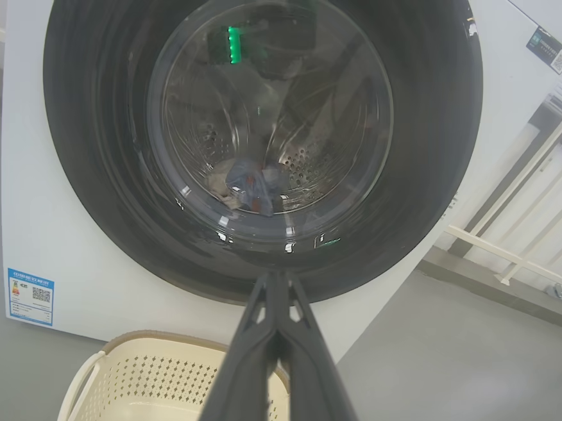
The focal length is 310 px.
Would a ruler show the small blue label at (28, 287) as wider than 40 mm?
yes

Please report the distance between the lens and the white railing at (536, 261). (Unit: millimetres) Answer in a sentence.
The distance from the camera to the white railing at (536, 261) is 1595 mm.

depth from camera for the small blue label at (28, 287)
(Unit: millimetres) Answer in a sentence.
From where the picture was taken, the small blue label at (28, 287) is about 455 mm away.

